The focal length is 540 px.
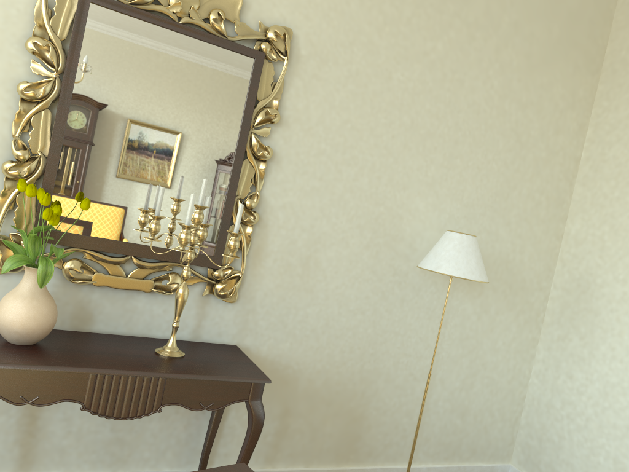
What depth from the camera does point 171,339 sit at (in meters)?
2.31

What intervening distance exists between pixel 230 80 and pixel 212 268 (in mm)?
879

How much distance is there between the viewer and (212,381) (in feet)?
7.09

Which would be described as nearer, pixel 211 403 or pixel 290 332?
pixel 211 403

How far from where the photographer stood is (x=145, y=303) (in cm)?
253

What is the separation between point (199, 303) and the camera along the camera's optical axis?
264 centimetres

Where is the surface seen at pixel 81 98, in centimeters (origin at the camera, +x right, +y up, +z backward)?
(-97, 57, -226)

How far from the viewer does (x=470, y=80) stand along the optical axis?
10.4 feet

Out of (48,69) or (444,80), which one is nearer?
(48,69)

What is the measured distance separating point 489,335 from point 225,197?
6.48 feet

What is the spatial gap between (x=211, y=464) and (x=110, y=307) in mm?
980

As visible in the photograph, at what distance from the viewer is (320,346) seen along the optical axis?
2.96 meters

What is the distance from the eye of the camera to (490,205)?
11.0ft

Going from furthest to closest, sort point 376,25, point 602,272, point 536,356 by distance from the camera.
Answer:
point 536,356 > point 602,272 > point 376,25

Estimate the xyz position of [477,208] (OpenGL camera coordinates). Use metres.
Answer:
(0.99, 0.17, -3.32)

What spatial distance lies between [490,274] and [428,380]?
0.90 meters

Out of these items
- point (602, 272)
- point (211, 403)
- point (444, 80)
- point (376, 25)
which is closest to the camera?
point (211, 403)

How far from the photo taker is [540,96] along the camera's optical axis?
3.43m

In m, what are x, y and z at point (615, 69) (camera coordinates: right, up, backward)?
(1.96, 1.08, -3.54)

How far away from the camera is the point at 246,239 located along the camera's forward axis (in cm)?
268

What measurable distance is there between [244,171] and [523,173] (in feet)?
6.08

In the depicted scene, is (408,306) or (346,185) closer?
(346,185)

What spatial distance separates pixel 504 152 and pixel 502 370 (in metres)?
1.42
